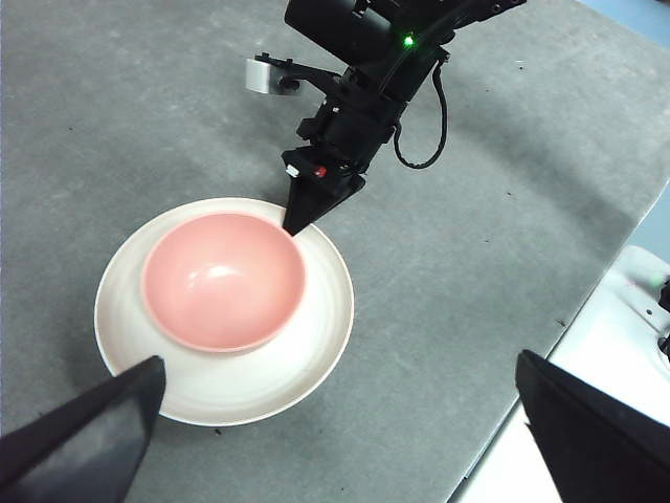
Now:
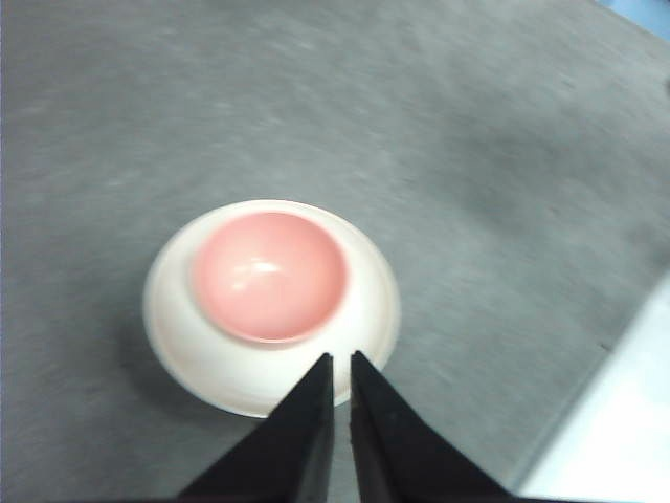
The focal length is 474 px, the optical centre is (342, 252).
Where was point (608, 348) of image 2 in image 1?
[565, 323]
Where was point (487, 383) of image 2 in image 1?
[447, 367]
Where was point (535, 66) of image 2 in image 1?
[487, 51]
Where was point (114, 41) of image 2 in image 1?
[58, 48]
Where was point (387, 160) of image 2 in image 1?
hidden
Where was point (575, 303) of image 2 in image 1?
[531, 283]
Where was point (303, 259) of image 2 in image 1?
[258, 258]
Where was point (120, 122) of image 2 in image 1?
[67, 130]
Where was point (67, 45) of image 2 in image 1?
[9, 55]
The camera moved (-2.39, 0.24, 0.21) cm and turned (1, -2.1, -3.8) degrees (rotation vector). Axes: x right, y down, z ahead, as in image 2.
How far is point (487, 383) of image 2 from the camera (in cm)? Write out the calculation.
In image 1: (447, 367)
Lens distortion: small
Without the rotation = (447, 367) rotated by (-1, 2.1, 3.8) degrees = (458, 384)
Shift in x = 458 - 487 = -29 px
Pixels from centre = 458 - 342 = 116 px
Depth = (focal length × move right - pixels from centre × move ahead) / shift = (474 × (-2.39) - 116 × 0.21) / (-29) = (-1132.86 - 24.36) / (-29) = -1157.22 / (-29) = 39.9 cm
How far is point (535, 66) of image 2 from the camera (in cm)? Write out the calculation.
In image 1: (487, 51)
Lens distortion: small
Without the rotation = (487, 51) rotated by (-1, 2.1, 3.8) degrees = (518, 69)
Shift in x = 518 - 535 = -17 px
Pixels from centre = 518 - 342 = 176 px
Depth = (focal length × move right - pixels from centre × move ahead) / shift = (474 × (-2.39) - 176 × 0.21) / (-17) = (-1132.86 - 36.96) / (-17) = -1169.82 / (-17) = 68.8 cm
